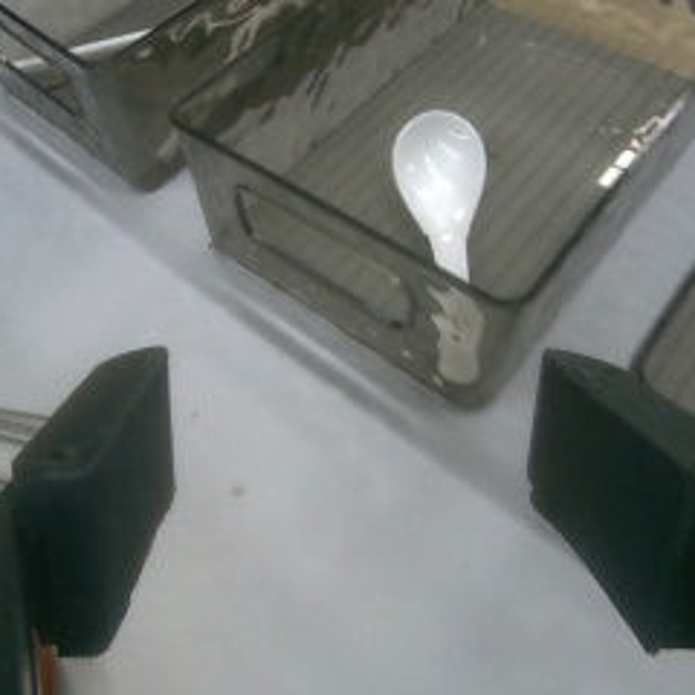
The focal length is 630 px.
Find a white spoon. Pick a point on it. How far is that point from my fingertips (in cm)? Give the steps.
Where the fingertips would meet: at (344, 385), depth ≈ 11.2 cm
White spoon: at (438, 146), depth ≈ 29.4 cm
Ahead = object depth - fingertip depth = 29.4 - 11.2 = 18.2 cm
Right of the fingertips ≈ 5.8 cm
Down from the fingertips ≈ -10.1 cm
Straight-line distance = √(ahead² + right² + down²) = √(18.2² + 5.8² + (-10.1)²) = 21.6 cm
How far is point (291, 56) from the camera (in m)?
0.28
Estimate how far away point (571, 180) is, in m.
0.30
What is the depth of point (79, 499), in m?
0.07
